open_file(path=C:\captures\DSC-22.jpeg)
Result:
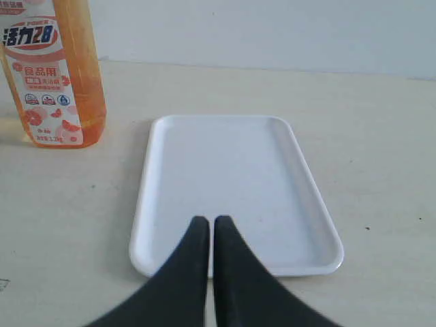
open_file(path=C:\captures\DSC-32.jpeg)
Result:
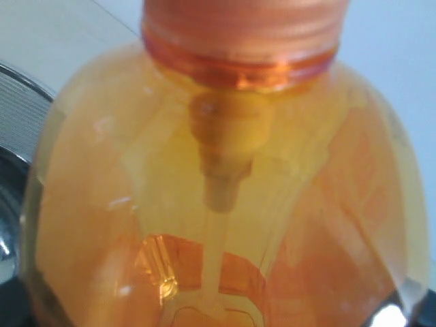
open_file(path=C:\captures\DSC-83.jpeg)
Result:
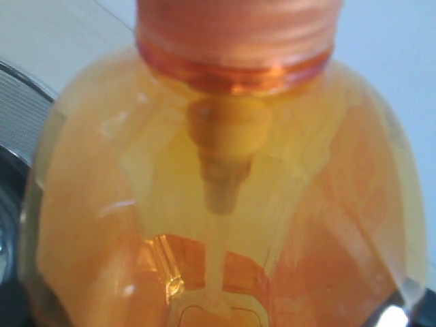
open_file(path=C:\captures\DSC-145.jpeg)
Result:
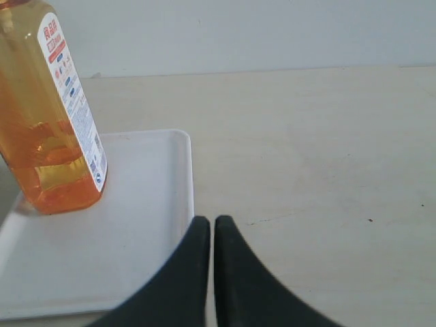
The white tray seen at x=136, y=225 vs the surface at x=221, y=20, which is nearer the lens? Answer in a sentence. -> The white tray seen at x=136, y=225 sits closer.
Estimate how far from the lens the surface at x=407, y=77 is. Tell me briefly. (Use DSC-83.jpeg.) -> Approximately 337 millimeters.
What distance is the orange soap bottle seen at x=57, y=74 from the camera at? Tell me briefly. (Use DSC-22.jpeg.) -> Around 371 millimeters.
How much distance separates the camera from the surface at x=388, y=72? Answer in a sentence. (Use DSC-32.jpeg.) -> It's 344 millimeters away.
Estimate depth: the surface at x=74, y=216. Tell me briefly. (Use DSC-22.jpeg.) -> Depth: 342 millimeters.
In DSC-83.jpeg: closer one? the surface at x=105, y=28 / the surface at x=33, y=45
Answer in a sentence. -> The nearer one is the surface at x=33, y=45.
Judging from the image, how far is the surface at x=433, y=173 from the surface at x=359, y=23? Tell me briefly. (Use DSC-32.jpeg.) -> About 187 millimeters.
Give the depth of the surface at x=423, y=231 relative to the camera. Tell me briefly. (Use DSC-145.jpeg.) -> 334 millimeters.
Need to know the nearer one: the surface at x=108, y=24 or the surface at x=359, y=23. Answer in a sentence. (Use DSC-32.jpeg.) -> The nearer one is the surface at x=359, y=23.
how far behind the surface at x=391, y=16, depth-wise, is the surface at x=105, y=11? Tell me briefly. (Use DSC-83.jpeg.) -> Estimated 130 millimeters.
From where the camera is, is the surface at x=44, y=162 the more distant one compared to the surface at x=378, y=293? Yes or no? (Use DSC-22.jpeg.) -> Yes
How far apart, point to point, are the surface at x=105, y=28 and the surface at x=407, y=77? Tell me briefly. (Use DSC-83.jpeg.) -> Just about 346 millimeters.
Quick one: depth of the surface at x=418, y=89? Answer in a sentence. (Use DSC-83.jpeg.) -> It's roughly 338 millimeters from the lens.
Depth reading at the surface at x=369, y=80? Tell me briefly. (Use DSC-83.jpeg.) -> Looks like 353 millimeters.
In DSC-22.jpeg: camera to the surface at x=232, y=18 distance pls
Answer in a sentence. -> That's 608 millimeters.
